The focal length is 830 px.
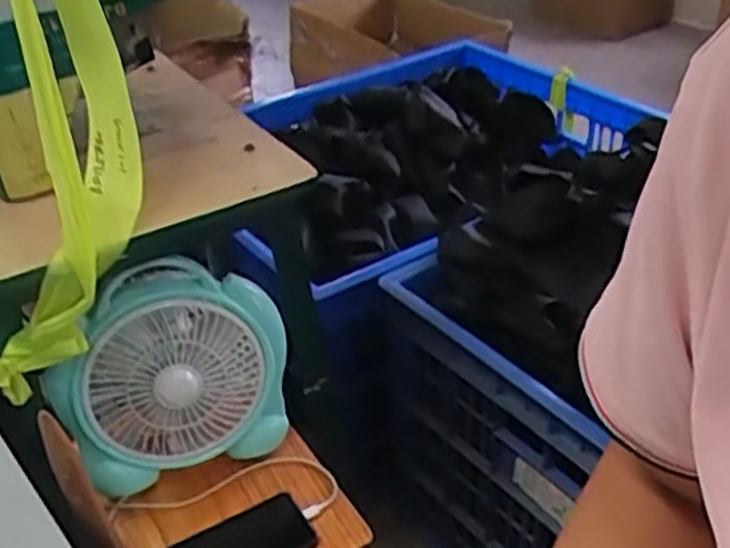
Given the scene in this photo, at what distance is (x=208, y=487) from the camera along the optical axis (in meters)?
0.90

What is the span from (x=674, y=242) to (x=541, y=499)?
769 mm

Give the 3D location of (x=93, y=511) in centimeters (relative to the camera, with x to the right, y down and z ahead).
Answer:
(-21.2, 18.6, 65.8)

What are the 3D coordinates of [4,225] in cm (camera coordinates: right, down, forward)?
(-33.8, -4.6, 79.4)

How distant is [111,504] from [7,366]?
0.22 metres

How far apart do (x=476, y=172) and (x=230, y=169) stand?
75.8cm

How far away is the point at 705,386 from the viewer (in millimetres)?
295

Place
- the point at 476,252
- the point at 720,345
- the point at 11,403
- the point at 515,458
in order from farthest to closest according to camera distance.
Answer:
the point at 476,252 > the point at 515,458 > the point at 11,403 > the point at 720,345

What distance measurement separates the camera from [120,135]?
78.4 centimetres

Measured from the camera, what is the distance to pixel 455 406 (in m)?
1.08

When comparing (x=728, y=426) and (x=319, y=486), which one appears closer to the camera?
(x=728, y=426)

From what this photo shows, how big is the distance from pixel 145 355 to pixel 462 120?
3.143 feet

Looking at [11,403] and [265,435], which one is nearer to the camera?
[11,403]

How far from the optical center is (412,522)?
4.087 feet

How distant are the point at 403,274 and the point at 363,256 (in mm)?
100

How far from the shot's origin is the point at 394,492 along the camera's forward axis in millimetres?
1238

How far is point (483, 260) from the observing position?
3.650 ft

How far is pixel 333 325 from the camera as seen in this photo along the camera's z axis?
3.640 ft

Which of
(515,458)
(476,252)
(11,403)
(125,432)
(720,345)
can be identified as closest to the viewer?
(720,345)

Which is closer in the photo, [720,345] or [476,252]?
[720,345]

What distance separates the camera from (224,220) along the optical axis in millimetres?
807

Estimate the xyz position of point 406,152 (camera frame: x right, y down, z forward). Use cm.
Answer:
(7.4, -21.9, 149.2)

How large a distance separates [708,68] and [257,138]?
0.68m
